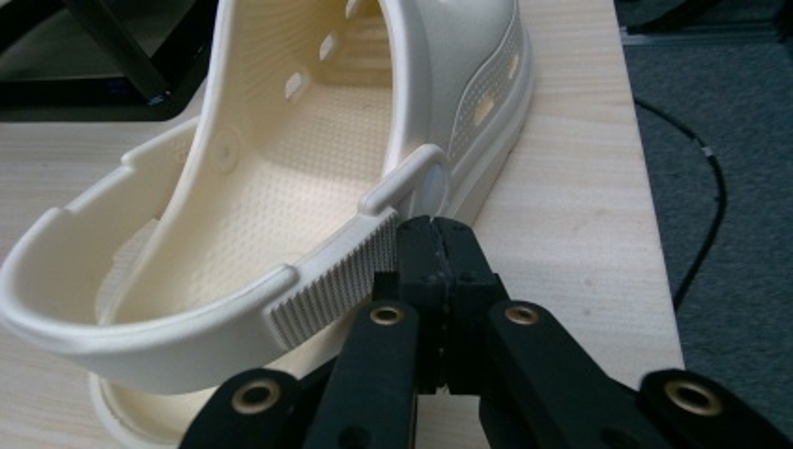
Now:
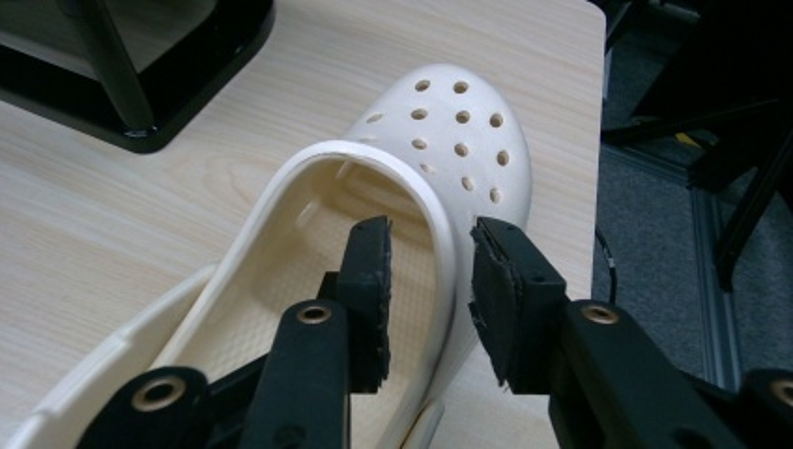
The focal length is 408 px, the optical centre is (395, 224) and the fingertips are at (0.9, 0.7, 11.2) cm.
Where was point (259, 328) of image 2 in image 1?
[272, 180]
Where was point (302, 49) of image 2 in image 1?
out of view
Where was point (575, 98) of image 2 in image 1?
out of view
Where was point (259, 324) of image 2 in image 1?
[272, 177]
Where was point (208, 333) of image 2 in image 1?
[220, 185]
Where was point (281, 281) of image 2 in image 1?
[287, 143]
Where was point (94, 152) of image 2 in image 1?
[130, 132]
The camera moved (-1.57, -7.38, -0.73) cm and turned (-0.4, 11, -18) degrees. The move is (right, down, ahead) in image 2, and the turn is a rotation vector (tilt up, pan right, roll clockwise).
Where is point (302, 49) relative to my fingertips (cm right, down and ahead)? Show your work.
In image 1: out of view, so can't triangulate
Estimated depth ≈ 29.8 cm
Right of the camera = (x - centre x) × depth / focal length = (302 - 395) × 29.8 / 408 = -6.8 cm
Down from the camera = (y - centre y) × depth / focal length = (49 - 224) × 29.8 / 408 = -12.8 cm
Offset = (right, down, depth) - fingertips = (-6.8, -12.8, 29.8) - (0.9, 0.7, 11.2) = (-7.7, -13.5, 18.6) cm
Would closing now pinch that exact spot? no
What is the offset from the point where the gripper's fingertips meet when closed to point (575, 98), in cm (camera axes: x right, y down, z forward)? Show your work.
In image 1: out of view, so can't triangulate
Estimated depth ≈ 31.9 cm
Right of the camera = (x - centre x) × depth / focal length = (575 - 395) × 31.9 / 408 = 14.1 cm
Down from the camera = (y - centre y) × depth / focal length = (98 - 224) × 31.9 / 408 = -9.9 cm
Offset = (right, down, depth) - fingertips = (14.1, -9.9, 31.9) - (0.9, 0.7, 11.2) = (13.2, -10.6, 20.7) cm
Would closing now pinch that exact spot? no
